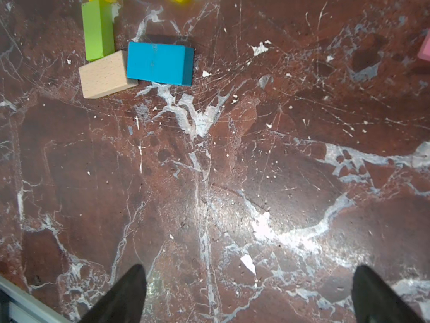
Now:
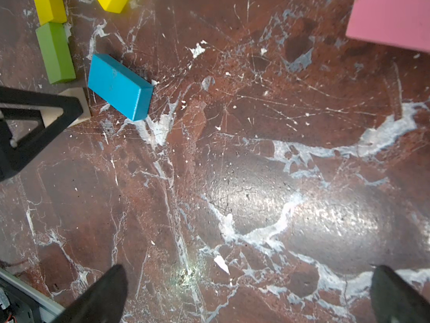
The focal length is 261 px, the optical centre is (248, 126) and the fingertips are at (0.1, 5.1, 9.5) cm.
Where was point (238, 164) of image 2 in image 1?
[284, 163]
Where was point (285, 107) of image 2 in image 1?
[344, 113]
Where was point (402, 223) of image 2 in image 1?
out of view
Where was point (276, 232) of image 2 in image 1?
[315, 234]
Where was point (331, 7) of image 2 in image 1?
[404, 28]
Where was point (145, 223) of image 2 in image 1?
[166, 216]
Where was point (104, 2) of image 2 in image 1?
out of view
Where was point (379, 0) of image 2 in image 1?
out of view
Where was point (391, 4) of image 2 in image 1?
out of view
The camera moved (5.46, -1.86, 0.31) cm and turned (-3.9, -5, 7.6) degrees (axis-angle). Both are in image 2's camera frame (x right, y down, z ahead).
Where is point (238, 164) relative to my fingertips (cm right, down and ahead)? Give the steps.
In image 1: (284, 163)
Lens distortion: small
Corrected for the turn = (284, 163) rotated by (3.9, 5, -7.6) degrees = (311, 139)
Shift in x = 311 - 238 = 73 px
Pixels from centre = 311 - 248 = 63 px
Depth = (focal length × move right - pixels from centre × move ahead) / shift = (261 × 5.46 - 63 × 0.31) / 73 = (1425.06 - 19.53) / 73 = 1405.53 / 73 = 19.3 cm
Right of the camera ≈ -0.7 cm
Down from the camera ≈ 2.6 cm
Offset = (right, down, depth) - fingertips = (-0.7, 2.6, 19.3) - (0.1, 5.1, 9.5) = (-0.8, -2.5, 9.8) cm
If I closed now, would that point be between the fingertips? no
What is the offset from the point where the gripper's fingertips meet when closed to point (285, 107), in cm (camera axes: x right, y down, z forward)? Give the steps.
In image 1: (344, 113)
Lens distortion: small
Corrected for the turn = (344, 113) rotated by (3.9, 5, -7.6) degrees = (368, 80)
Shift in x = 368 - 285 = 83 px
Pixels from centre = 368 - 248 = 120 px
Depth = (focal length × move right - pixels from centre × move ahead) / shift = (261 × 5.46 - 120 × 0.31) / 83 = (1425.06 - 37.2) / 83 = 1387.86 / 83 = 16.7 cm
Right of the camera = (x - centre x) × depth / focal length = (285 - 248) × 16.7 / 261 = 2.4 cm
Down from the camera = (y - centre y) × depth / focal length = (107 - 126) × 16.7 / 261 = -1.2 cm
Offset = (right, down, depth) - fingertips = (2.4, -1.2, 16.7) - (0.1, 5.1, 9.5) = (2.3, -6.3, 7.2) cm
If I closed now, would that point be between the fingertips? no
